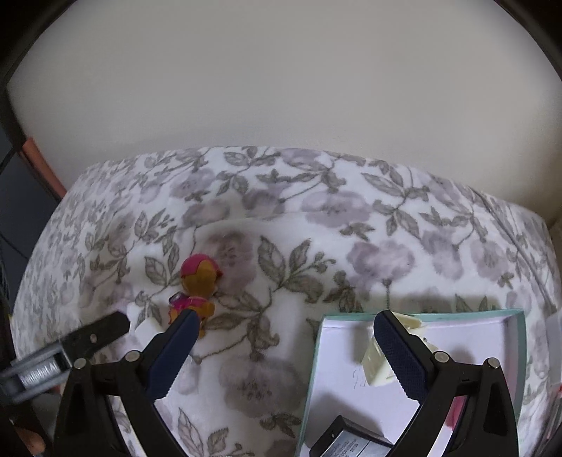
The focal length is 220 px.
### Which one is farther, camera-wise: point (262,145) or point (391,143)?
point (262,145)

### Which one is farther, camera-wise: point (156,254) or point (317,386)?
point (156,254)

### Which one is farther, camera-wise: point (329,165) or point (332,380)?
point (329,165)

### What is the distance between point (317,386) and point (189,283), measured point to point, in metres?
0.139

